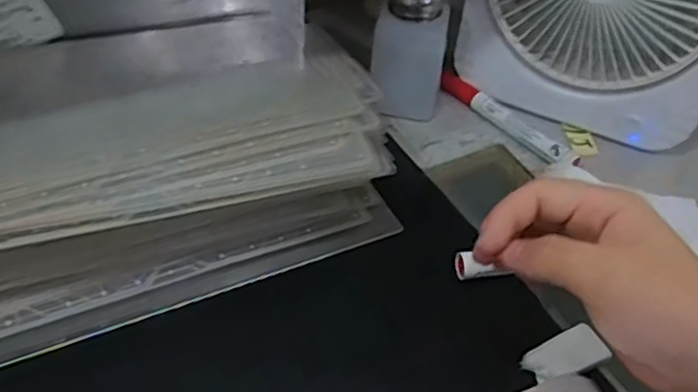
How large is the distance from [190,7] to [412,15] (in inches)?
6.05

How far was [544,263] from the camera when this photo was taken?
1.012 ft

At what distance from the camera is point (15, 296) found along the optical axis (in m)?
0.381

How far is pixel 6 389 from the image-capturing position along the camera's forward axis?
1.134 feet

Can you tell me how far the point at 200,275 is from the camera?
402 millimetres

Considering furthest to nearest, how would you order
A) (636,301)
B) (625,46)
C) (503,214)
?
(625,46)
(503,214)
(636,301)

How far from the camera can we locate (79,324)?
373 millimetres

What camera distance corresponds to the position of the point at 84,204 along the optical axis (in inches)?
13.52

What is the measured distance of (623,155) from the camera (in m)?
0.516

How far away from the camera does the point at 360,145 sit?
0.388 m

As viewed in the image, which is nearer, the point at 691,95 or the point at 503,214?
the point at 503,214

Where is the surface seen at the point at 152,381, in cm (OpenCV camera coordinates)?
(-11.1, 10.5, 38.5)

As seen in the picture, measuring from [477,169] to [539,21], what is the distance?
119 millimetres

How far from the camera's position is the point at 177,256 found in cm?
40.1

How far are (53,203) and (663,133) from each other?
0.418m

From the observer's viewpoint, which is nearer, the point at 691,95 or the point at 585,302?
the point at 585,302

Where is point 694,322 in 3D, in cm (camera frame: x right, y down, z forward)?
(14.9, 5.5, 28.7)

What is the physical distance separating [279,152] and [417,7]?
0.177m

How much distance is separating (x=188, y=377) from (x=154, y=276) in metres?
0.062

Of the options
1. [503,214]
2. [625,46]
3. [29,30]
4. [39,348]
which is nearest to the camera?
[503,214]

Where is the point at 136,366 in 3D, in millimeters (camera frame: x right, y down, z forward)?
(-119, 96, 383)

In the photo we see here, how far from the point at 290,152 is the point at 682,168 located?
0.316 meters

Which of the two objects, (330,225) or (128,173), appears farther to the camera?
(330,225)
